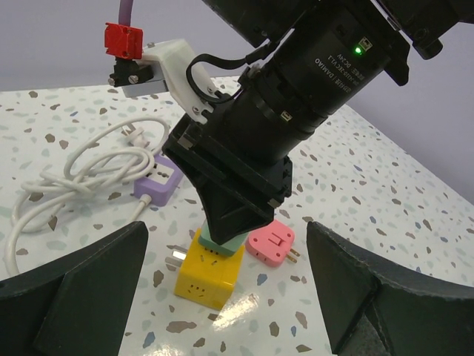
Q1. If the purple power strip were picked up and set down at the pink plug, which way would it have moved across the image: left or right?
A1. right

Q2. Moving the purple power strip toward the yellow cube adapter: up or down, as seen in the picture?
A2. down

Q3. In the camera's frame, what displacement brings the pink plug at [269, 244] to where the yellow cube adapter at [208, 274] is? Give left/right, up/down and forward/back. (Unit: centimetres)
A3. 7.0 cm left; 0.9 cm down; 9.9 cm back

Q4. i'm wondering: would 34 cm forward leave the fingertips short of the purple power strip? (Y/N)
A4. N

